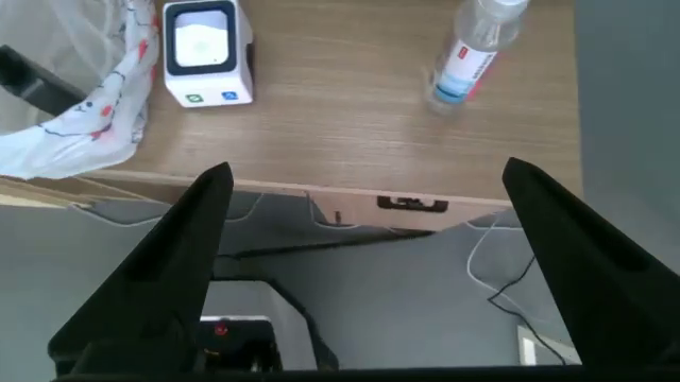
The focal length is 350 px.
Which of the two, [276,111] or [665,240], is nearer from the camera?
[276,111]

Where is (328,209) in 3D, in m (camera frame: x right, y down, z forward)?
(-0.021, 0.042, 0.733)

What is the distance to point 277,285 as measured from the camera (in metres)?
1.08

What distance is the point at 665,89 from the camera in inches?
46.95

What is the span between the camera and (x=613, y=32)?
4.057ft

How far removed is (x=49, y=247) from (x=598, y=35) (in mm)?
2056

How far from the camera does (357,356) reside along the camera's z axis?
1054mm

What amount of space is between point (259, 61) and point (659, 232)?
1342 mm

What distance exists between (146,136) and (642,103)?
151.6cm

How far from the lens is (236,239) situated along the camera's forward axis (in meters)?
1.13

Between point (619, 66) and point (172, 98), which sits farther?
point (619, 66)

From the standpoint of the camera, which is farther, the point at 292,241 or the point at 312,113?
the point at 292,241

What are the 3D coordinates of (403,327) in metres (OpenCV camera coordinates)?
(0.200, 0.427, 1.066)

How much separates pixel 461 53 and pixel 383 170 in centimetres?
17.0

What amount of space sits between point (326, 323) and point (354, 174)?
0.78m

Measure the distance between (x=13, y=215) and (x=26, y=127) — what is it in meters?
1.03

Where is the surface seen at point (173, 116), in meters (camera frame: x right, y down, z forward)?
(-0.218, -0.098, 0.455)

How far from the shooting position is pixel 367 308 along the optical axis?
1.08 m

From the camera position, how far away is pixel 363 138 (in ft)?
1.45

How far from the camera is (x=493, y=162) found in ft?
1.41

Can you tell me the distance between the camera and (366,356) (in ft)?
3.45
